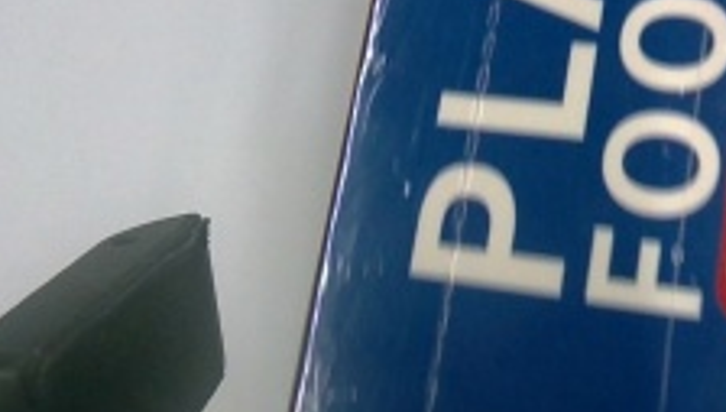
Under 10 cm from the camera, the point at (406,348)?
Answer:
yes
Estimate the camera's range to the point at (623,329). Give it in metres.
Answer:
The depth is 0.075 m.
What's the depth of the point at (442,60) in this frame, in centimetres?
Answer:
9.1 cm, roughly.
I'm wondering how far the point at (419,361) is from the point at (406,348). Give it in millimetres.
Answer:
Roughly 2 mm.
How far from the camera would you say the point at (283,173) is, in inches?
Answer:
The camera is 12.0 in from the point at (283,173).
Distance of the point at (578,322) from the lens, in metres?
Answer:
The depth is 0.077 m.
